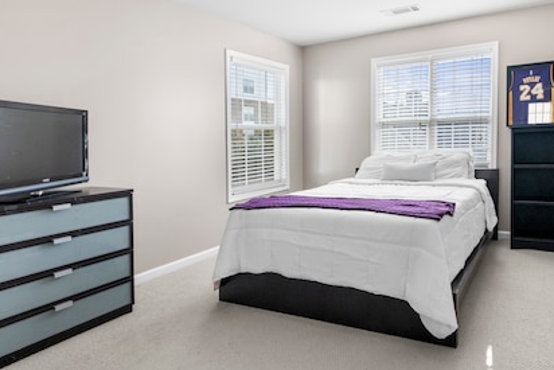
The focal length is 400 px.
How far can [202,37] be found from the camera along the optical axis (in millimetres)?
3992

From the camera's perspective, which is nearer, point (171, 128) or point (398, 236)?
point (398, 236)

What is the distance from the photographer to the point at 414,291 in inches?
83.8

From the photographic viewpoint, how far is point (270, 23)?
172 inches

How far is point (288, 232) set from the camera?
104 inches

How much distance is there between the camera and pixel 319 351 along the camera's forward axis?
2.23 metres

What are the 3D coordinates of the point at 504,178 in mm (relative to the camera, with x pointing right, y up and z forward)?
(2486, 69, 4028)

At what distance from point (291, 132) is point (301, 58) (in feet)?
3.57

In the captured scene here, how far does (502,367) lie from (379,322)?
2.23 ft

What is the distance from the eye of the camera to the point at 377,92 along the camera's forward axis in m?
4.83

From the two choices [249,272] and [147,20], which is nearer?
[249,272]

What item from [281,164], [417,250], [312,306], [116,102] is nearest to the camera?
[417,250]

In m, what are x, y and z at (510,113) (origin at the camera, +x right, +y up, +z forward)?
(2.42, 0.74, 3.77)

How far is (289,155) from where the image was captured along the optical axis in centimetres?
525

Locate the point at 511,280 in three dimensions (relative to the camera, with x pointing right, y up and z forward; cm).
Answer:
(186, -76, 297)

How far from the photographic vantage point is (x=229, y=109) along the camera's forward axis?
4.31 meters

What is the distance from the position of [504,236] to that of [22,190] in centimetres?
427

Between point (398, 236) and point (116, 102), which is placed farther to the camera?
point (116, 102)

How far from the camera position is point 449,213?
7.73 feet

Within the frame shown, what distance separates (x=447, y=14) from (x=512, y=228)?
7.73 feet

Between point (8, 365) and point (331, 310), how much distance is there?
5.74ft

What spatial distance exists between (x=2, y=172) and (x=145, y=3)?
1.89 m

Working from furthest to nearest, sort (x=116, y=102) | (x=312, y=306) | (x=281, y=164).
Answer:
(x=281, y=164) > (x=116, y=102) > (x=312, y=306)
